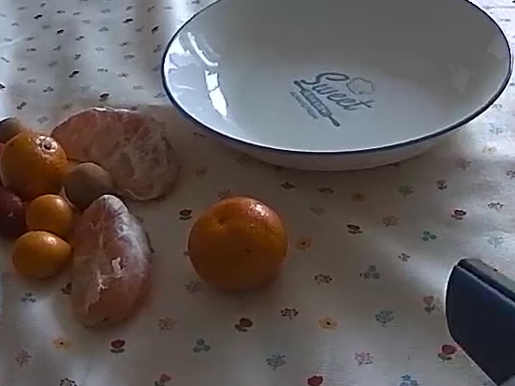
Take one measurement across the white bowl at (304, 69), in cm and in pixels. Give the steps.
Real size: about 20.2 cm
Edge pixels: (163, 71), (510, 71)
Size in pixels = 510 - 163 = 347 px
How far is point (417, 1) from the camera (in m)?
0.461
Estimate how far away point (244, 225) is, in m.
0.300
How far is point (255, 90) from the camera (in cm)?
44.1
